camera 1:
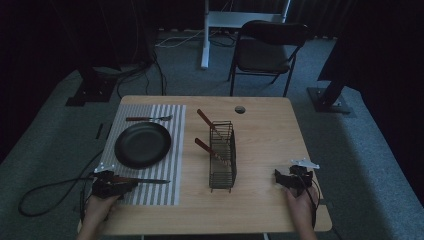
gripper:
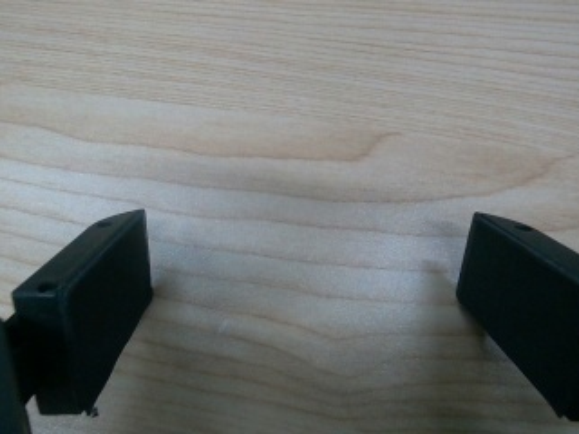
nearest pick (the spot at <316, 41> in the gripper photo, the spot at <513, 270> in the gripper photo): the spot at <513, 270> in the gripper photo
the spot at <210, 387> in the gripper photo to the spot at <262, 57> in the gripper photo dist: 11 centimetres
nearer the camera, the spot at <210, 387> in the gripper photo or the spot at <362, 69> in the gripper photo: the spot at <210, 387> in the gripper photo
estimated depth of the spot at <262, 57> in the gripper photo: 14 centimetres
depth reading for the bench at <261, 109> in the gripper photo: 13 centimetres
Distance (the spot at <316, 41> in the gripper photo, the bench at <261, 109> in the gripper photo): 4 centimetres
